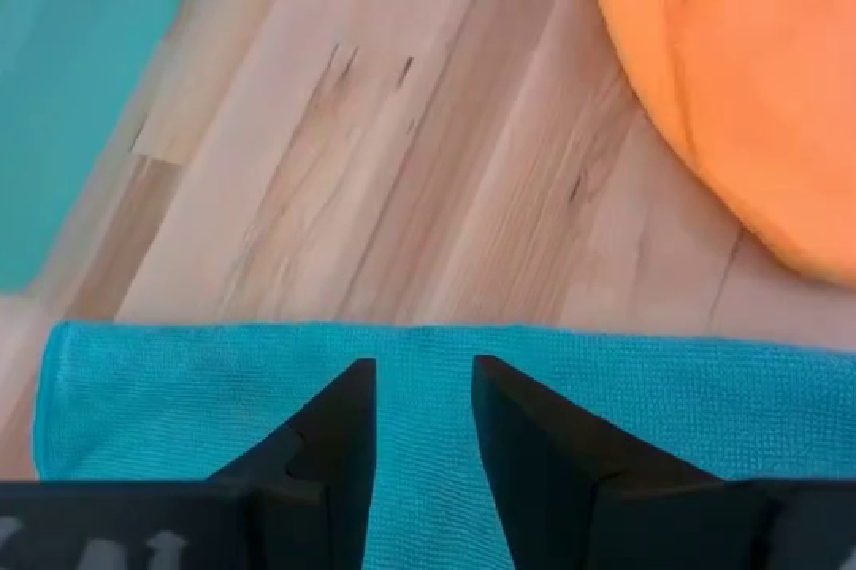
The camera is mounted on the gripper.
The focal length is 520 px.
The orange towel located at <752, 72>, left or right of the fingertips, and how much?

0.120 m right.

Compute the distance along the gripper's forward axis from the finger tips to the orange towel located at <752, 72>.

About 0.095 m.

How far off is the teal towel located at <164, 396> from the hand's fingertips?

I estimate 0.135 m.

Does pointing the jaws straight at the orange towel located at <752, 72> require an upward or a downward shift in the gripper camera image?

Camera frame says up.

